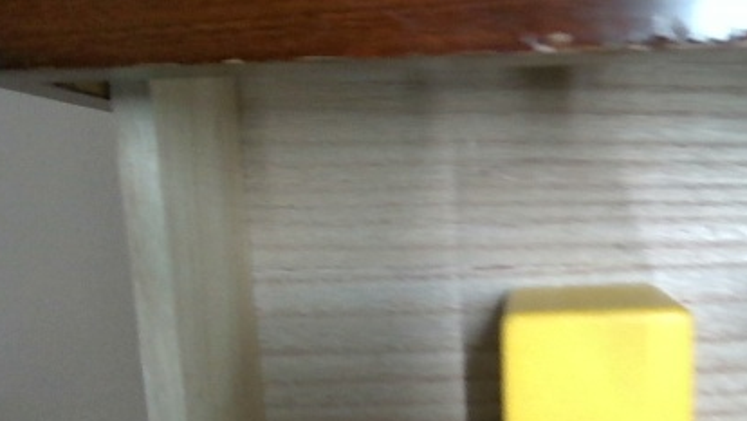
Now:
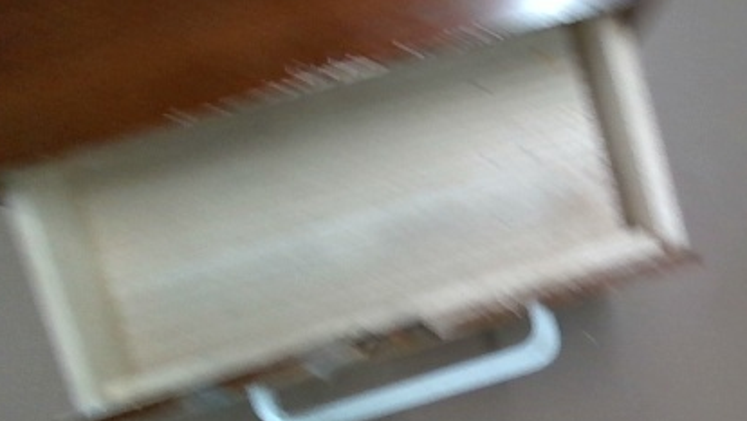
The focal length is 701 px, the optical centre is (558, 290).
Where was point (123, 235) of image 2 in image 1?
[295, 202]
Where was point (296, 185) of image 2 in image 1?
[616, 191]
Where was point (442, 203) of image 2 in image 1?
out of view
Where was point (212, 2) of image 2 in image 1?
out of view
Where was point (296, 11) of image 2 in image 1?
out of view
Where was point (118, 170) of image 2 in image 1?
[314, 83]
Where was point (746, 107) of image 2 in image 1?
out of view
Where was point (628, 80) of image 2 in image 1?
out of view
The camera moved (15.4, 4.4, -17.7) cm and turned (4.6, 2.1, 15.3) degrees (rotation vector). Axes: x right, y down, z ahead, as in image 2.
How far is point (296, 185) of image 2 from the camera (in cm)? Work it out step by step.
Same point in image 1: (616, 191)
Lens distortion: small
With the camera's turn undone = (616, 191) rotated by (-4.6, -2.1, -15.3) degrees = (570, 239)
Shift in x = 570 - 296 = 274 px
Pixels from centre = 570 - 558 = 12 px
Depth = (focal length * move right - pixels from centre * move ahead) / shift = (701 * 15.4 - 12 * (-17.7)) / 274 = (10795.4 - (-212.4)) / 274 = 11007.8 / 274 = 40.2 cm
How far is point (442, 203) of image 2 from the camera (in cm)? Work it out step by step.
Same point in image 1: out of view, so can't triangulate
Depth ≈ 41.0 cm
